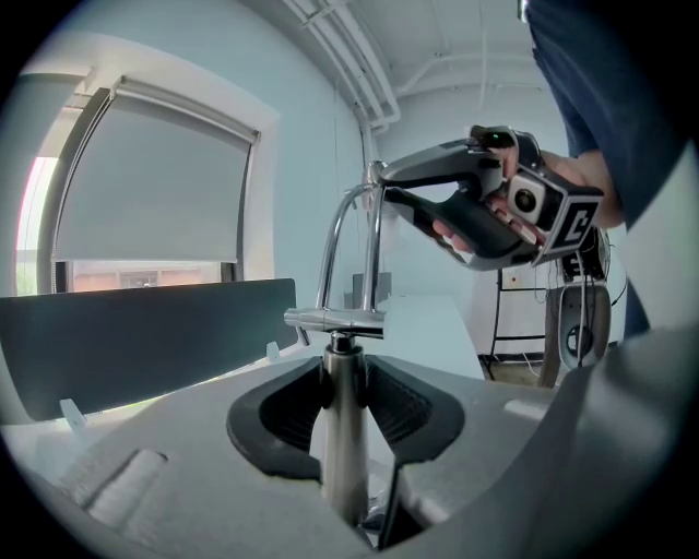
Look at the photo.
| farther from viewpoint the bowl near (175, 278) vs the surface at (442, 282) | bowl not found |
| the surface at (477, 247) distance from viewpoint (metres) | 0.10 |
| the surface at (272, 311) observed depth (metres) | 0.48 |
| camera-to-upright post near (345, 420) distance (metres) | 0.09 |
